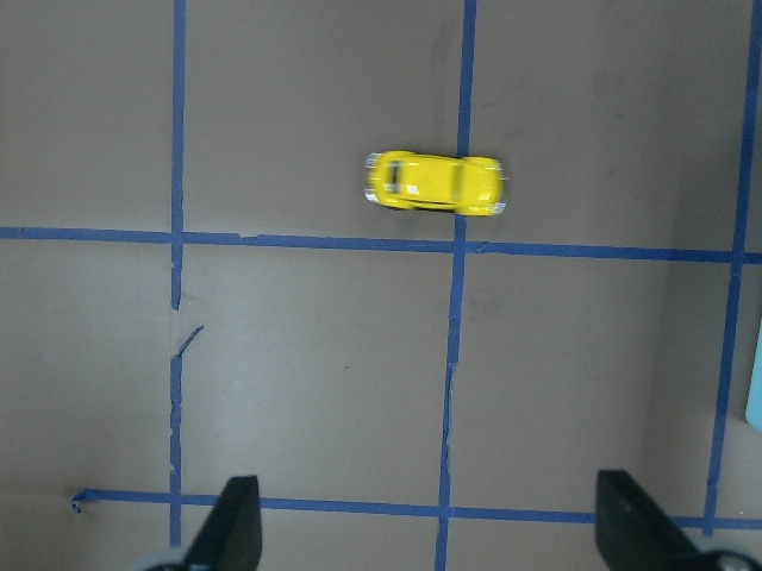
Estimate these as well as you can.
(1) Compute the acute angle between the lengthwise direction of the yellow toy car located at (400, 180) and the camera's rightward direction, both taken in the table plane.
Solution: about 5 deg
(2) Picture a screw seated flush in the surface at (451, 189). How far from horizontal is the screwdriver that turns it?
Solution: about 88 deg
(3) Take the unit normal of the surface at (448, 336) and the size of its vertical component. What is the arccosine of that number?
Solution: about 0 deg
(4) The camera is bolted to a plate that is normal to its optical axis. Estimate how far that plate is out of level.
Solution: about 6 deg
